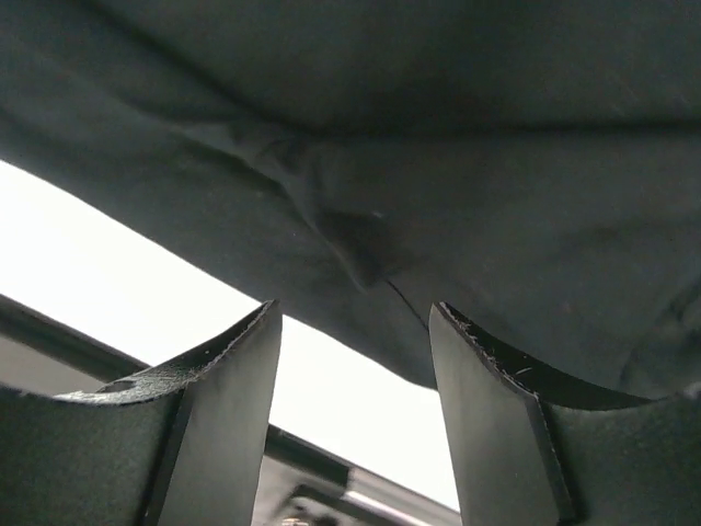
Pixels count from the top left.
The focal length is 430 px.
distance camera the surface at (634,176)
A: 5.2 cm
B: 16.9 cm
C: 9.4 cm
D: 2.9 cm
B: 16.9 cm
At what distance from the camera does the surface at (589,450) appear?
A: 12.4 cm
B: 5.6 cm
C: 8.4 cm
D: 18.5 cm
B: 5.6 cm
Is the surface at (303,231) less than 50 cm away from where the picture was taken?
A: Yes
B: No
A: Yes
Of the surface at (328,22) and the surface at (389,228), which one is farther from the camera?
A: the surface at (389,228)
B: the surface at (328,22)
A: the surface at (389,228)
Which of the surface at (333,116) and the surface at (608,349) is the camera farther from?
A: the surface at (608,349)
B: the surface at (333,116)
A: the surface at (608,349)
